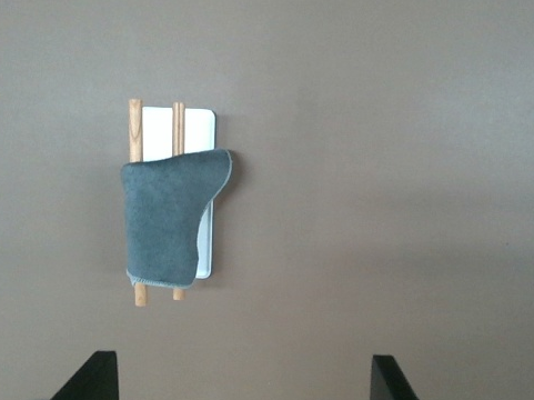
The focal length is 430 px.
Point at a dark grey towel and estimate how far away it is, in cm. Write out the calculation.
Location: (170, 191)
Edge pixels: (175, 157), (183, 287)
Apparent size = √((183 - 175)² + (287 - 157)²) = 130 px
True size ≈ 15.7 cm
Distance = focal length × true size / apparent size = 430 × 15.7 / 130 = 51.9 cm
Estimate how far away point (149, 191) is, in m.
0.485
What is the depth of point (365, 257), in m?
0.620
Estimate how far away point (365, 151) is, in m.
0.598
